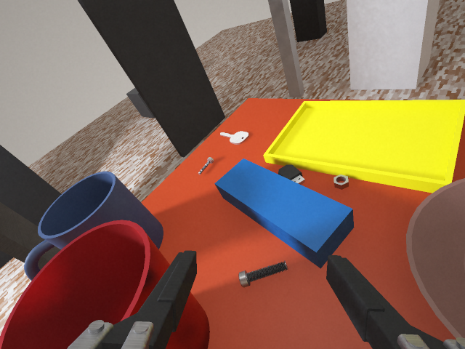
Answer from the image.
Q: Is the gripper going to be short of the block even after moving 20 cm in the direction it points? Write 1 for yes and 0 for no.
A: 0
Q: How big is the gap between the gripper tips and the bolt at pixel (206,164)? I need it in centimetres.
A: 21.9
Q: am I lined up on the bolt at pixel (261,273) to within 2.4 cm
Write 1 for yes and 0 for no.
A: 0
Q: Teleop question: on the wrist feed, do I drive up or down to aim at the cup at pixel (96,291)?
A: down
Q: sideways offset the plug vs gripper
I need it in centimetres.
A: right: 4.1
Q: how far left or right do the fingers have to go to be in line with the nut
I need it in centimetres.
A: right: 8.7
